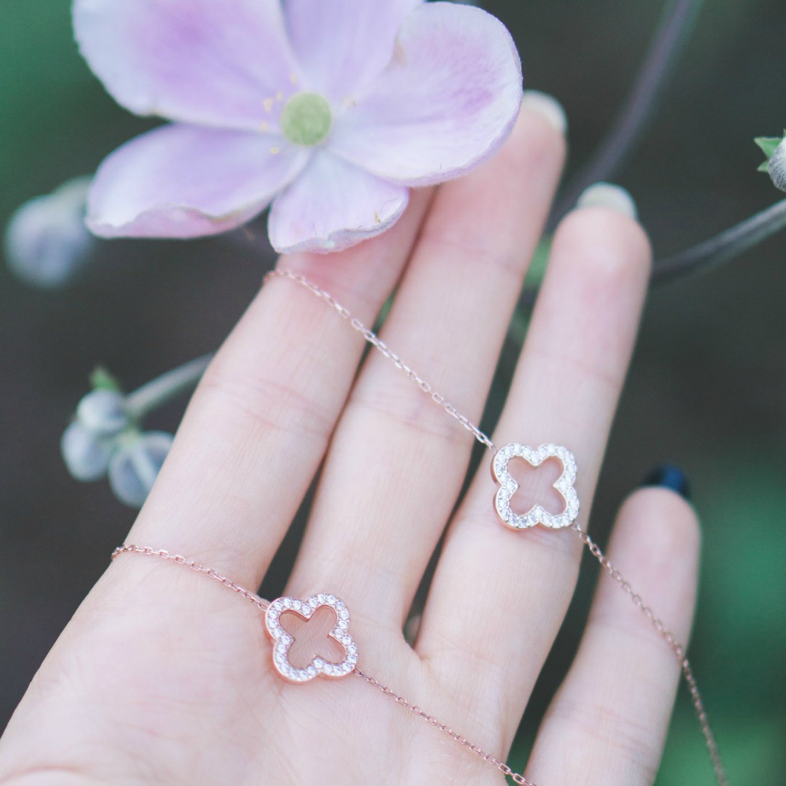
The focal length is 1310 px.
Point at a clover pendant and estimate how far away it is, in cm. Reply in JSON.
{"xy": [288, 640], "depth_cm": 17.5}
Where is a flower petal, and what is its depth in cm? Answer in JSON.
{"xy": [189, 182], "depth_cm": 18.9}
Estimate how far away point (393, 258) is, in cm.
19.7
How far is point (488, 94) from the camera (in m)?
0.17
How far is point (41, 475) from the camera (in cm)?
24.3
